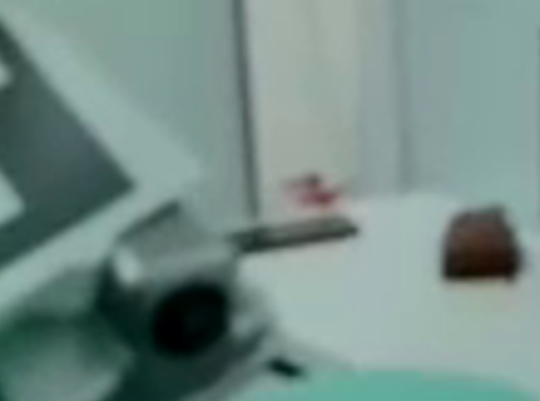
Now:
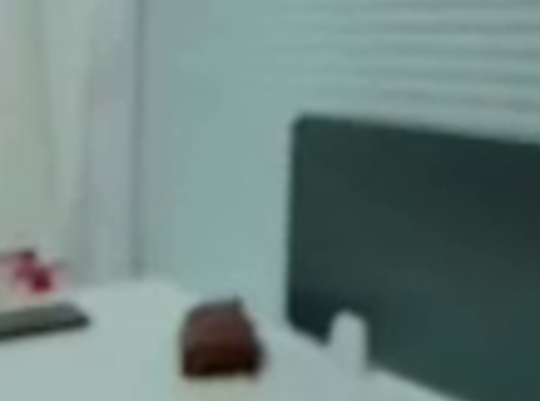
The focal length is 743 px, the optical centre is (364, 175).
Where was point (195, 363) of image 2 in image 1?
[454, 267]
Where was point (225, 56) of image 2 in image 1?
out of view
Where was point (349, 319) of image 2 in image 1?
out of view
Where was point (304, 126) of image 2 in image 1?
out of view
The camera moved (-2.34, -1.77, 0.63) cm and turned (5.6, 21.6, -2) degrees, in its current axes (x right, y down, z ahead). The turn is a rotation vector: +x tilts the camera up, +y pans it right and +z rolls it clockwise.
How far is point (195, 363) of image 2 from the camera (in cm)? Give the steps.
Match in image 1: (454, 267)
Lens distortion: too large to triangulate
Depth ≈ 70.5 cm
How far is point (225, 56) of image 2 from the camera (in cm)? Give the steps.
Match in image 1: out of view, so can't triangulate
Depth ≈ 90.2 cm
